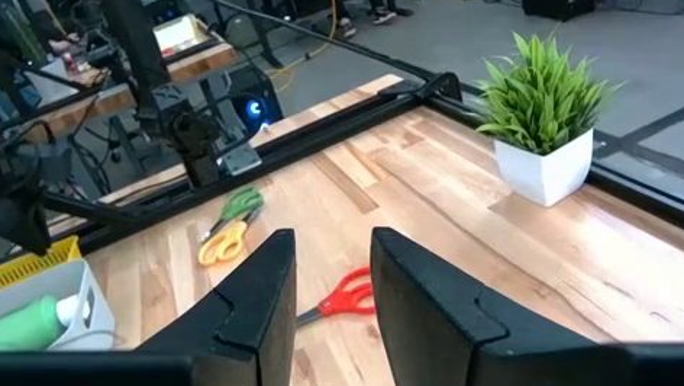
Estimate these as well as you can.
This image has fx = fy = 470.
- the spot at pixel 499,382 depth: 2.3 in
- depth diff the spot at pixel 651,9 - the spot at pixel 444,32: -28.2 in
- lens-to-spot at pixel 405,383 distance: 3.6 in
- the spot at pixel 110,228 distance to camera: 26.8 in
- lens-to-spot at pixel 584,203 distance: 20.1 in
